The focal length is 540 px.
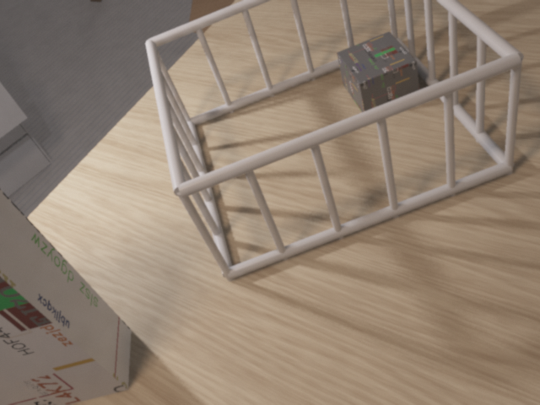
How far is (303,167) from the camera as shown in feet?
1.74

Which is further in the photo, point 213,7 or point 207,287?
point 213,7

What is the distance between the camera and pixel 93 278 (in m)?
0.51

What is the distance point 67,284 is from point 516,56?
0.35 meters

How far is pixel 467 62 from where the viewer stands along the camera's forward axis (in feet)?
1.86

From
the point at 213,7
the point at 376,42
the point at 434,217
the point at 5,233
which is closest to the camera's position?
the point at 5,233

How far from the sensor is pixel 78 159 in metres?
1.99

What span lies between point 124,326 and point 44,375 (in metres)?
0.08

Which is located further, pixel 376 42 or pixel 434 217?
pixel 376 42

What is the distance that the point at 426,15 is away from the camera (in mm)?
494

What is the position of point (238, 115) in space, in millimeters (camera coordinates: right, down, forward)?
(-36, -100, 614)

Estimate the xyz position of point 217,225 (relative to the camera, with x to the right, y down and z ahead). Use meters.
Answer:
(-0.049, 0.021, 0.494)

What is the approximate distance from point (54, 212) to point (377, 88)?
1.217ft

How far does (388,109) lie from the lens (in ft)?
1.23

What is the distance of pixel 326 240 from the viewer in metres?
0.45

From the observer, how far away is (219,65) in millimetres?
695

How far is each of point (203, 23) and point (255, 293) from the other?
0.28 meters
